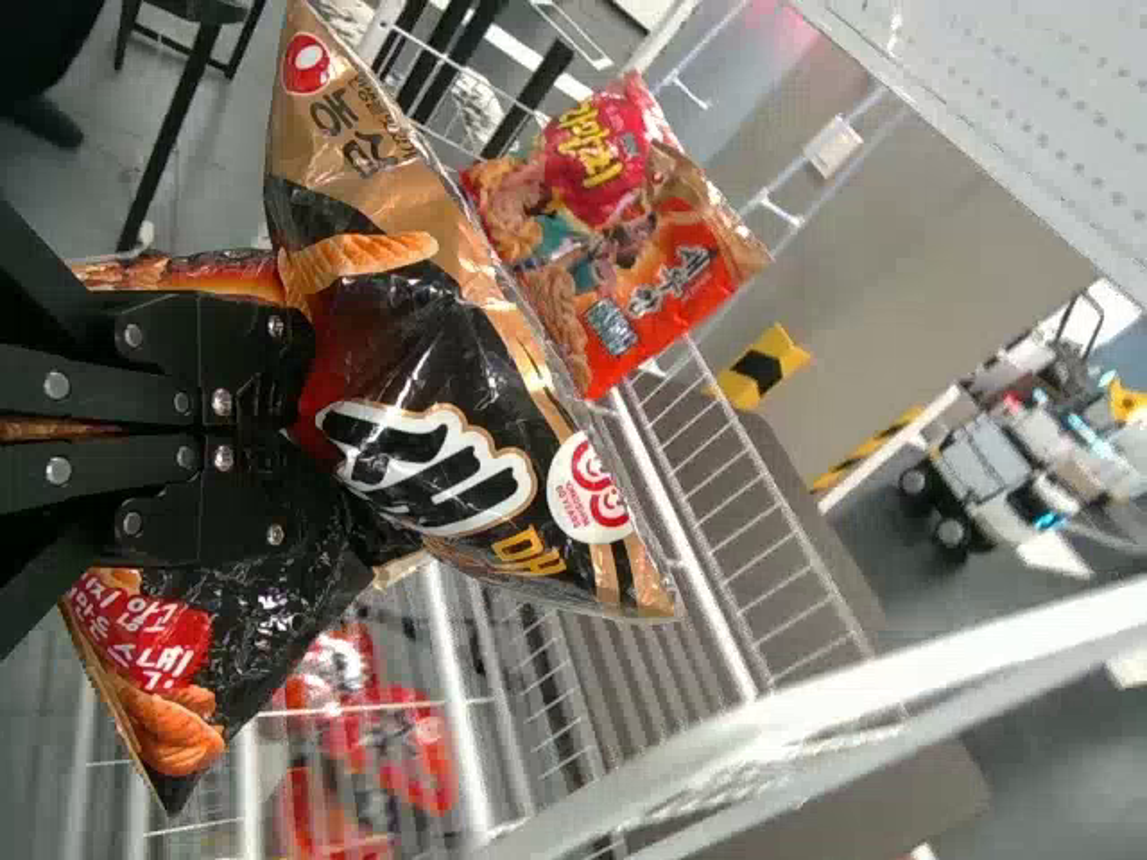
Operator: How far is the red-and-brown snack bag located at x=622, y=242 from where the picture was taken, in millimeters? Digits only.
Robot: 625
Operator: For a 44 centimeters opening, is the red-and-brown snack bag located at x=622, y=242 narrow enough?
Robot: Yes.
